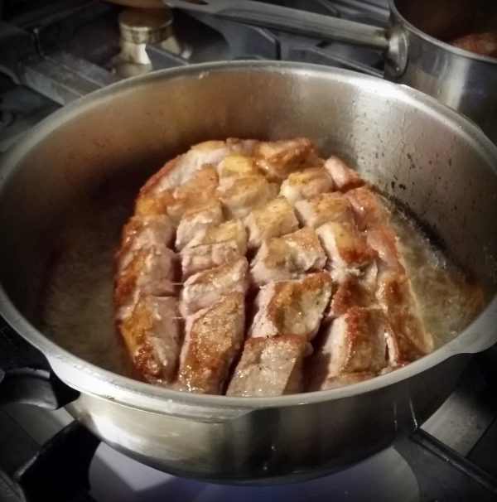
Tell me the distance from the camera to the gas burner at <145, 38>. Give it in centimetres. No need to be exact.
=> 79
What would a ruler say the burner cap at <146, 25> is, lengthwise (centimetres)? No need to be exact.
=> 4
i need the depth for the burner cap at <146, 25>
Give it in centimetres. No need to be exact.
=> 79
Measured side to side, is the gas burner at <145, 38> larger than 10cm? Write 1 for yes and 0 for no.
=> 0
